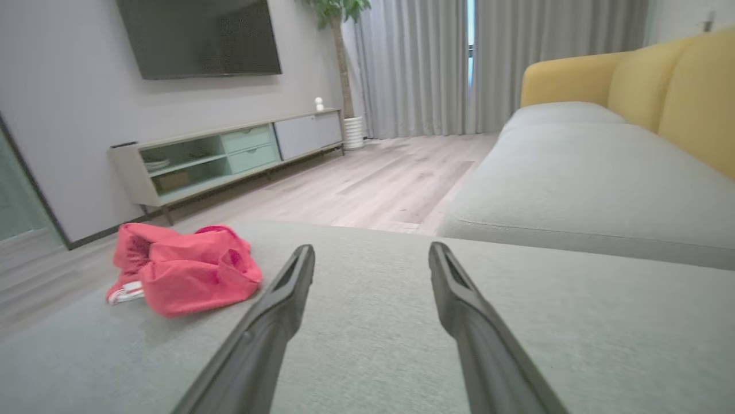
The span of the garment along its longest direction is 7.1 inches.
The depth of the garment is 12.0 inches.
